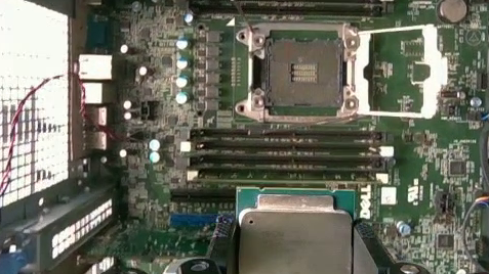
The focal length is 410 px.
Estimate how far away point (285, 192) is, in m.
0.163
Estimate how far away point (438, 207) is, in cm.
31.7
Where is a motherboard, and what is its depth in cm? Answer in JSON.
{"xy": [430, 195], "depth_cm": 31.8}
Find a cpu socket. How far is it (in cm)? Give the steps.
Pixel: (301, 73)
Edges: (248, 72), (354, 73)
Size in the image = √((354 − 248)² + (73 − 72)²) = 106 px
Physical size ≈ 8.1 cm
Depth = focal length × physical size / size in the image = 410 × 8.1 / 106 = 31.3 cm
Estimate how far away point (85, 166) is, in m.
0.291
